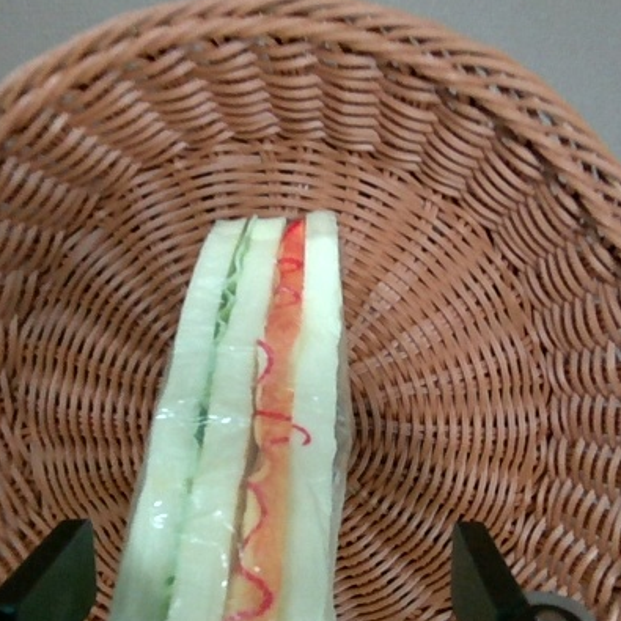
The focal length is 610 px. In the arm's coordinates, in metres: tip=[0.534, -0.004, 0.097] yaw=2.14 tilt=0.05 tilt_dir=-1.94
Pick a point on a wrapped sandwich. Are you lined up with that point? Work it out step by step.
Wrapped sandwich: pixel (249, 469)
Going straight down, the gripper lands at: (278, 530)
Error right in the picture ≈ -0.006 m
Error up in the picture ≈ 0.018 m
Picture right, in the arm's axes = (cos(yaw), sin(yaw)) = (cos(2.14), sin(2.14)) = (-0.539, 0.842)
Picture up, in the arm's axes = (-sin(yaw), cos(yaw)) = (-0.842, -0.539)
Move = error right · picture right + error up · picture up = -0.006 · (-0.539, 0.842) + 0.018 · (-0.842, -0.539) = (-0.012, -0.015) m
Target = tip + move = (0.534, -0.004) + (-0.012, -0.015) = (0.522, -0.019) m
Distance to move = √((-0.012)² + (-0.015)²) = 0.019 m
Lined up (within 0.02 m)? 0.019 < 0.02, so yes
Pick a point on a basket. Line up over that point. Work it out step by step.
Basket: pixel (555, 359)
Going straight down, the gripper lands at: (278, 530)
Error right in the picture ≈ 0.101 m
Error up in the picture ≈ 0.032 m
Picture right, in the arm's axes = (cos(yaw), sin(yaw)) = (cos(2.14), sin(2.14)) = (-0.539, 0.842)
Picture up, in the arm's axes = (-sin(yaw), cos(yaw)) = (-0.842, -0.539)
Move = error right · picture right + error up · picture up = 0.101 · (-0.539, 0.842) + 0.032 · (-0.842, -0.539) = (-0.081, 0.068) m
Target = tip + move = (0.534, -0.004) + (-0.081, 0.068) = (0.453, 0.064) m
Distance to move = √((-0.081)² + 0.068²) = 0.106 m
Lined up already (within 0.02 m)? 0.106 ≥ 0.02, so no
